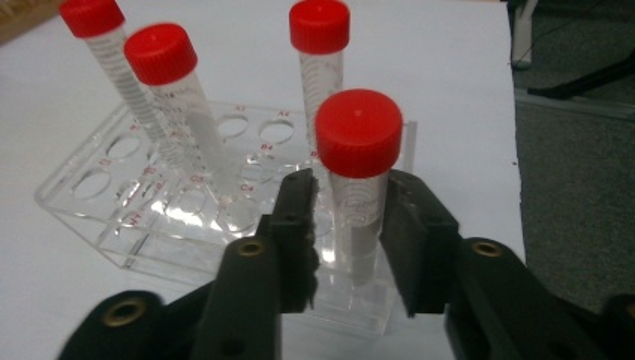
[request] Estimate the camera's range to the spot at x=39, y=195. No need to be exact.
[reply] 0.14 m
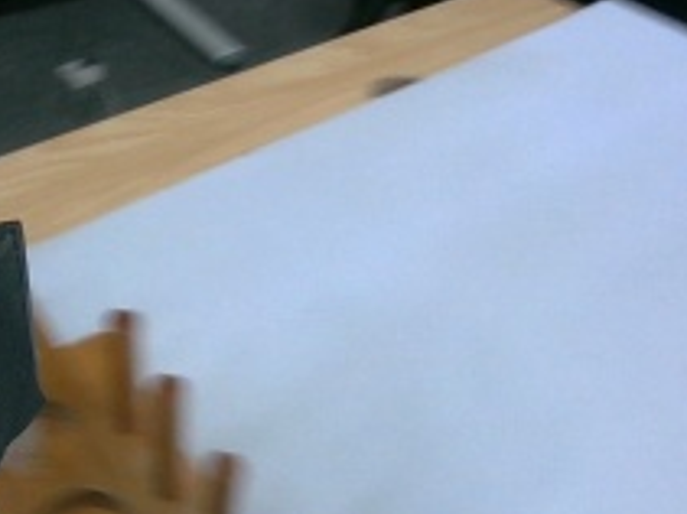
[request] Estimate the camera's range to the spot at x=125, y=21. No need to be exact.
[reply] 1.68 m
